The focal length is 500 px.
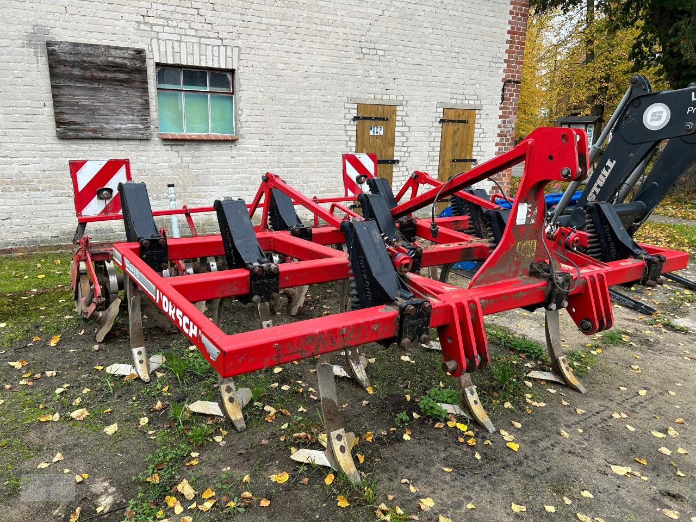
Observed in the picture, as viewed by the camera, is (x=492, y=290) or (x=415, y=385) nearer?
(x=492, y=290)

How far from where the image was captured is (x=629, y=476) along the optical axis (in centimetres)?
261

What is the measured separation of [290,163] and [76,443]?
19.4ft

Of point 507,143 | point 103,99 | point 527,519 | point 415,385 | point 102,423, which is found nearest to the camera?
point 527,519

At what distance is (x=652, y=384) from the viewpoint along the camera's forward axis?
363 cm

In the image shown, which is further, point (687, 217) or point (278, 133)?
point (687, 217)

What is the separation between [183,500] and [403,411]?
1.41 meters

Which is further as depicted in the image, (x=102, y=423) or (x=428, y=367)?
(x=428, y=367)

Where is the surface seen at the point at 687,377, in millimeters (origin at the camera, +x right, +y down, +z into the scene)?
(2561, 881, 3752)

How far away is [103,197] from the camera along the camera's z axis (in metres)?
4.52

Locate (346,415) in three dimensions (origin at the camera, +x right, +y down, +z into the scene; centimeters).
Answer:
(-1, 96, 309)

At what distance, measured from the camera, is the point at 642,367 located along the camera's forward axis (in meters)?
3.90

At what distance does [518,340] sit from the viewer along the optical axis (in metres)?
4.23

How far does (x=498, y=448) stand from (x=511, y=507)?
0.47 m

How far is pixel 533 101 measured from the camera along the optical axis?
21.5 meters

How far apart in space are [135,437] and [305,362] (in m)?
1.35

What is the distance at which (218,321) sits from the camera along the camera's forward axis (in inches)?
160

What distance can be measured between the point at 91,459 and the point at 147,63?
5703mm

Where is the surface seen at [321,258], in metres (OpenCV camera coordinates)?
(-0.20, -0.02, 3.65)

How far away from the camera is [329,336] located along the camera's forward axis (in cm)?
213

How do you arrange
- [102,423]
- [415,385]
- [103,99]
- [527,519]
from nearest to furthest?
[527,519] → [102,423] → [415,385] → [103,99]

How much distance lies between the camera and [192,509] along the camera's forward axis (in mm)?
2297

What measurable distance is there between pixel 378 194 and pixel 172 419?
2056 mm
